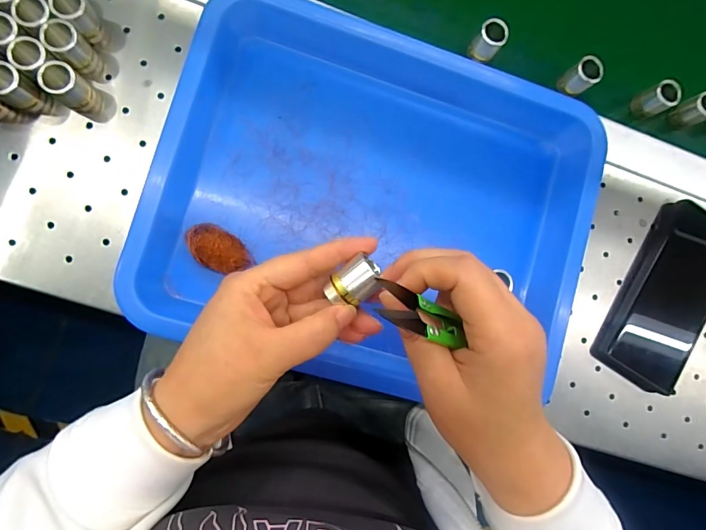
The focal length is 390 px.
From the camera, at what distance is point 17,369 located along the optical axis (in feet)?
2.90

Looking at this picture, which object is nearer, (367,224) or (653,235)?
(367,224)

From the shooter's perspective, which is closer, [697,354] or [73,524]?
[73,524]

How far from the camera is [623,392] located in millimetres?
344

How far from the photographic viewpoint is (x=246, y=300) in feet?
0.67

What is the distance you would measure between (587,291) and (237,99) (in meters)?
0.34

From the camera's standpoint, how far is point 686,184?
369mm

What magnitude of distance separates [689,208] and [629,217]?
0.05m

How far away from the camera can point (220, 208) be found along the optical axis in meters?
0.30

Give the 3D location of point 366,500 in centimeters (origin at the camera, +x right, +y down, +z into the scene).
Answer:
(0.9, 15.9, 26.4)

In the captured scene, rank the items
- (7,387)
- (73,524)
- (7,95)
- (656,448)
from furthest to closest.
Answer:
1. (7,387)
2. (656,448)
3. (7,95)
4. (73,524)

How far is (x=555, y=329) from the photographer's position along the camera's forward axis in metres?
0.30

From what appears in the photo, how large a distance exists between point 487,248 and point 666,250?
0.16 metres

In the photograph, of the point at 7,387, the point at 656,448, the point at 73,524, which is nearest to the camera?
the point at 73,524

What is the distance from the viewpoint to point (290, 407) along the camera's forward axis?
379 millimetres

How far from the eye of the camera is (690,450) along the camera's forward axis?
0.35m

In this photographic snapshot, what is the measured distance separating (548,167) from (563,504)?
0.830ft

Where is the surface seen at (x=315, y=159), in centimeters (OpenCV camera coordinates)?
(-3.0, -8.4, 30.8)

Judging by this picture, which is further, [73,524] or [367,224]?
[367,224]

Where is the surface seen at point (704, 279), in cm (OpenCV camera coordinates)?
(31.0, 1.3, 34.4)

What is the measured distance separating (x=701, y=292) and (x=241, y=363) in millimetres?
395

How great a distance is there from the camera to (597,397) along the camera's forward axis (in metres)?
0.34

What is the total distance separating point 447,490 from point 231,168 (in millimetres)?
278
